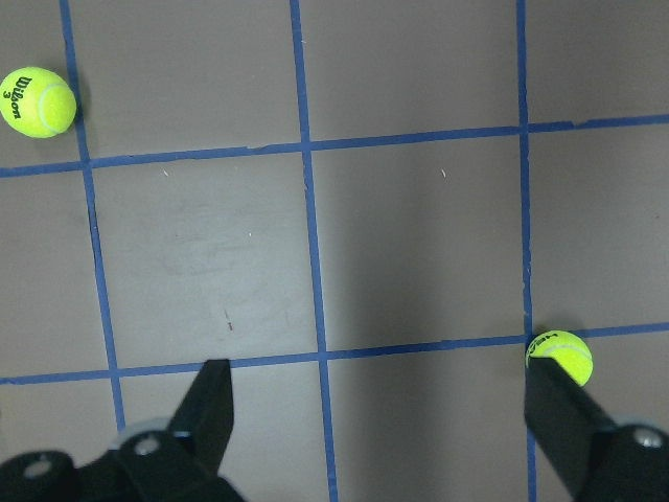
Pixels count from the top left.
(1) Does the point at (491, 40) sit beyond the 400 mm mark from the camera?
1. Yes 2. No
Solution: 1
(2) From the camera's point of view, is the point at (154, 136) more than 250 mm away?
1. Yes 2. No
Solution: 1
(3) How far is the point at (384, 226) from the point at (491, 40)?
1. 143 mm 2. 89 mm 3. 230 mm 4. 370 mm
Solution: 3
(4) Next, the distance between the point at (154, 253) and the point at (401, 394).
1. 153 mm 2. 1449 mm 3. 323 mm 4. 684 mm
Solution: 3
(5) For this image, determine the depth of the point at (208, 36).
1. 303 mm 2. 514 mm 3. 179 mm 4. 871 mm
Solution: 2
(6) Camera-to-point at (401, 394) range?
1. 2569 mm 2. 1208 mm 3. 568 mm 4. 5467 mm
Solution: 3
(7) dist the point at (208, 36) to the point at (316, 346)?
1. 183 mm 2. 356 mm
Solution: 2
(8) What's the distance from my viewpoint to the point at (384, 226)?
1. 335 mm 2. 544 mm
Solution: 2
